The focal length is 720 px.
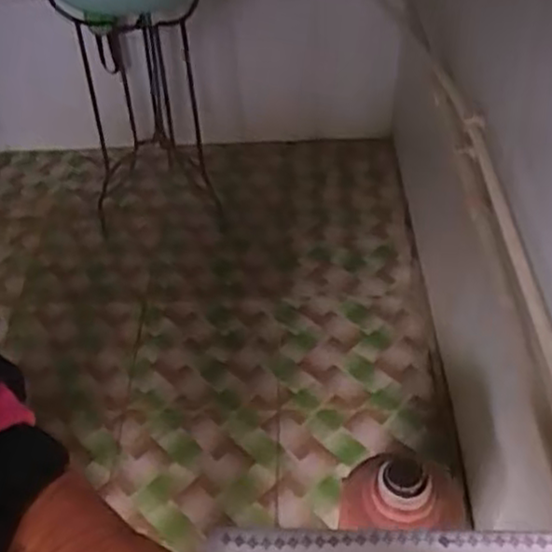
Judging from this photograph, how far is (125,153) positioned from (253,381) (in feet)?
2.566

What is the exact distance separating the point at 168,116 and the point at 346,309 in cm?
65.3

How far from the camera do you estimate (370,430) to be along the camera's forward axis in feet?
4.404

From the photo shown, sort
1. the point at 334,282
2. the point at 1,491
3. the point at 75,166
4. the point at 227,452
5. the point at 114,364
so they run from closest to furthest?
the point at 1,491, the point at 227,452, the point at 114,364, the point at 334,282, the point at 75,166

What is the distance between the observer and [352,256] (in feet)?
5.597

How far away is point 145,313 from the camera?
1.594 metres

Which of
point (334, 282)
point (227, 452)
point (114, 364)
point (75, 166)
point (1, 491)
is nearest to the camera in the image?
point (1, 491)

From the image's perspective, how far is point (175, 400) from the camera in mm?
1428

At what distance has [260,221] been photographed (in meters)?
1.793

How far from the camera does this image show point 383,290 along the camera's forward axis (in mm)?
1617

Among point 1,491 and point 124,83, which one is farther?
point 124,83

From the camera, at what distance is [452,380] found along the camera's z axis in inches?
59.92

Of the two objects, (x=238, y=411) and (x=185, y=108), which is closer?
(x=238, y=411)

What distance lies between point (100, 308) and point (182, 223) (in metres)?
0.338

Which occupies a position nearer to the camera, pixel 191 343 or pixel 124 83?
pixel 191 343

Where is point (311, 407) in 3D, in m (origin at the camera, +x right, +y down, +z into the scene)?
(0.067, 0.247, 1.368)

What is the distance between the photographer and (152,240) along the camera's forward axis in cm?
181.9

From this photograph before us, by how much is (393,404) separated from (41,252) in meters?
0.982

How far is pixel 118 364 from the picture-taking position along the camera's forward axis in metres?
1.493

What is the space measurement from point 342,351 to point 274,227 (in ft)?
1.265

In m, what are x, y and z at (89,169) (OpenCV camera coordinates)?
(-0.519, -0.297, 1.980)

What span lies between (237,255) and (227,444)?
0.559 m

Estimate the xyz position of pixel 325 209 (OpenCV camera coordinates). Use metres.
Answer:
(0.118, -0.159, 1.736)
